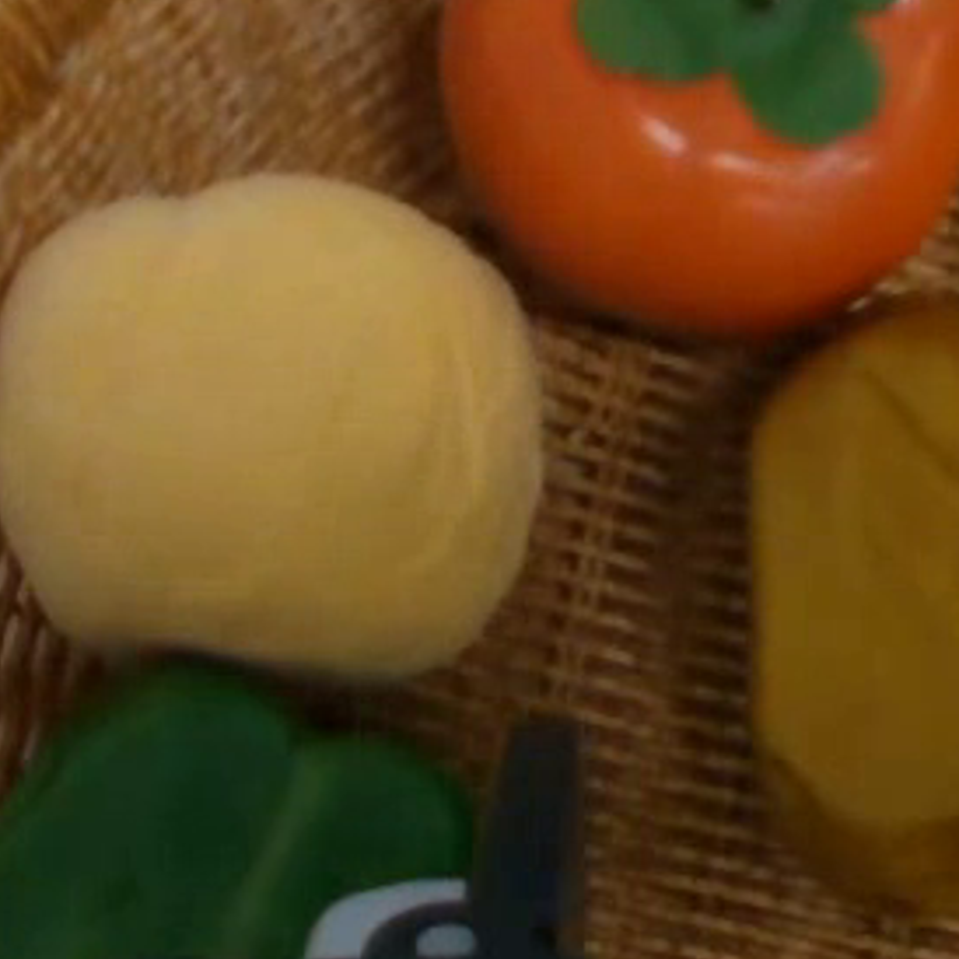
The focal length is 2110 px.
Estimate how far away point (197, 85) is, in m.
0.345
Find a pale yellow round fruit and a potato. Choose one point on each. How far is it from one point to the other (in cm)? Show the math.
Pale yellow round fruit: at (264, 386), depth ~ 28.4 cm
Potato: at (918, 456), depth ~ 29.5 cm
Difference across the image ~ 8.9 cm
Depth difference = 29.5 - 28.4 = 1.1 cm
Distance = sqrt(difference across the image**2 + depth difference**2) = sqrt(8.9**2 + 1.1**2) = 9.0 cm
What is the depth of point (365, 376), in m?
0.286
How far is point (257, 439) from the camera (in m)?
0.283
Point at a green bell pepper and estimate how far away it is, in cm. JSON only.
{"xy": [180, 831], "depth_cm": 28.0}
